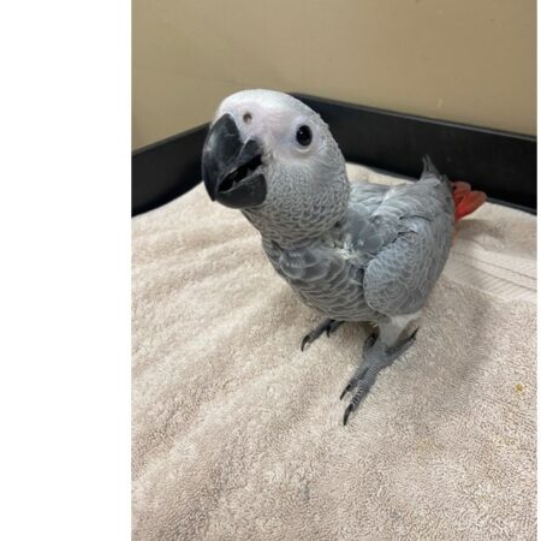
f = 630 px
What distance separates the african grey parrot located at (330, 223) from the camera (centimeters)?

31.0 centimeters

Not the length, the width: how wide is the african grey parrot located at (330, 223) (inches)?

3.8 inches

